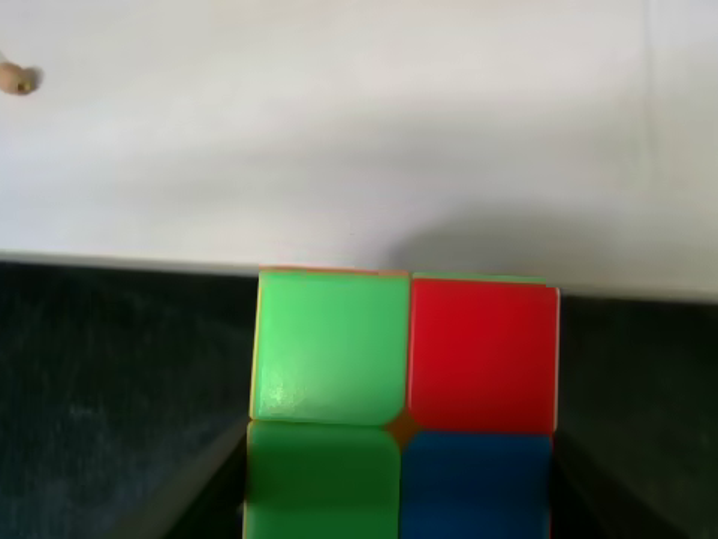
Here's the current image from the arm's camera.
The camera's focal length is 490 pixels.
* **the cube located at (483, 331)_width:** 2.4 cm
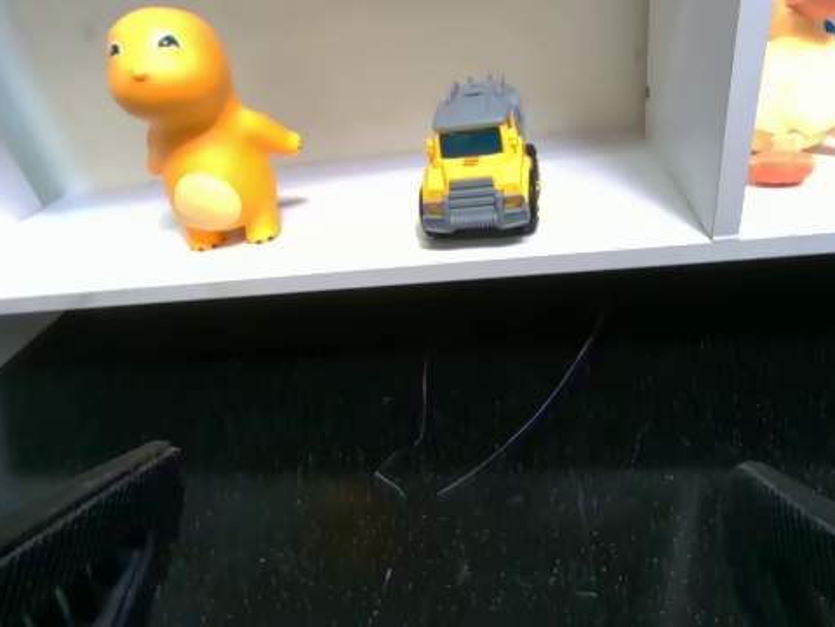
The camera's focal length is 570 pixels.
* **the yellow toy truck located at (480, 185)_width:** 5.8 cm
